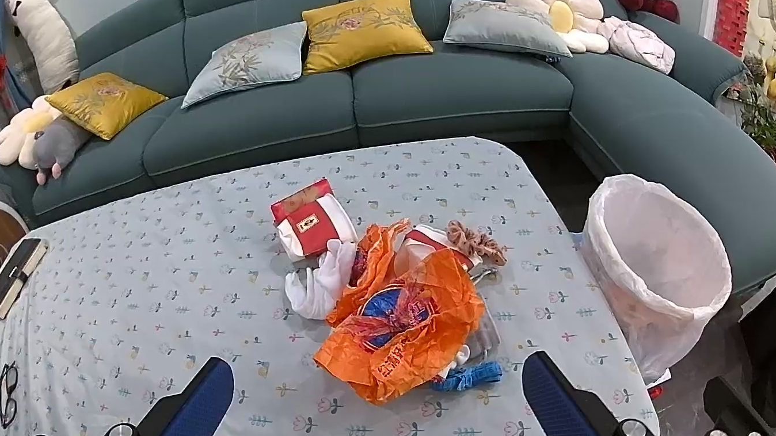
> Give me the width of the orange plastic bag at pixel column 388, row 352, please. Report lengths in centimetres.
roughly 8.7 cm
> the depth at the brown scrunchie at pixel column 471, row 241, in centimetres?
roughly 37.1 cm
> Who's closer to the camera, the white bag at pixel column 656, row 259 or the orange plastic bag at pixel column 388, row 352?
the orange plastic bag
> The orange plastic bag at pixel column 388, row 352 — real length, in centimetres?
roughly 13.7 cm
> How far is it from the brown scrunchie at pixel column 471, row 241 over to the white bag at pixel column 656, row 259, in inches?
roughly 15.9 in
